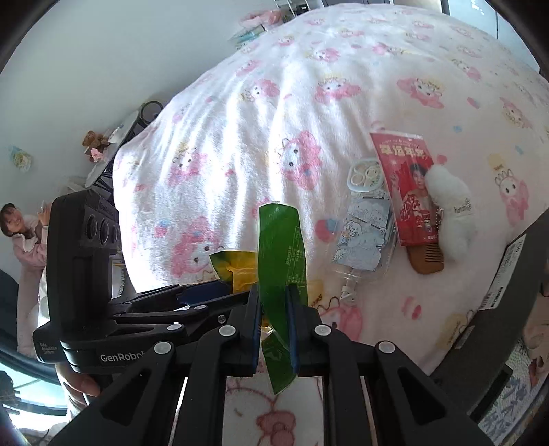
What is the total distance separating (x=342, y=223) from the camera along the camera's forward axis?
0.750 ft

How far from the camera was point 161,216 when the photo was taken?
0.309 m

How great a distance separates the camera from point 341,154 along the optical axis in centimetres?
25.3

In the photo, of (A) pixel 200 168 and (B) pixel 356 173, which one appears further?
(A) pixel 200 168

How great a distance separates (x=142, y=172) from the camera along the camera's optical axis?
38.6 centimetres

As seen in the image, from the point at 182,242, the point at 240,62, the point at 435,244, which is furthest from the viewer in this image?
the point at 240,62

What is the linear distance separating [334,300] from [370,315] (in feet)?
0.139

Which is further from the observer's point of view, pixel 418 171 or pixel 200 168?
pixel 200 168

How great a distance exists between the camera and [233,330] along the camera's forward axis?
0.247 feet

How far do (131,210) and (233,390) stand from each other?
0.354m

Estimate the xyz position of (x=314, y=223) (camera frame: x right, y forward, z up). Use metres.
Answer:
(0.049, 0.241, 0.013)

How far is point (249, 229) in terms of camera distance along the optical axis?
266 mm

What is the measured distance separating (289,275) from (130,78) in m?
1.989

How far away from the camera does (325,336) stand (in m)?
0.073

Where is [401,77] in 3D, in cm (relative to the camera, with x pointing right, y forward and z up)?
(23.6, 24.9, 28.6)

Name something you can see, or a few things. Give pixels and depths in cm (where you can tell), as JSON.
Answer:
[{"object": "white plush", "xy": [453, 212], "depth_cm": 15.4}, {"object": "white round case", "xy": [364, 174], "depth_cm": 23.4}, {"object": "red packet", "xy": [408, 185], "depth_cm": 19.3}, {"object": "wooden comb", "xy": [427, 261], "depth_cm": 17.8}, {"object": "clear sticker pack", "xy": [364, 236]}, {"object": "person", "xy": [21, 233]}]

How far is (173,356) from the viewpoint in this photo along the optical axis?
6.1cm

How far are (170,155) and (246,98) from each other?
19.2 centimetres
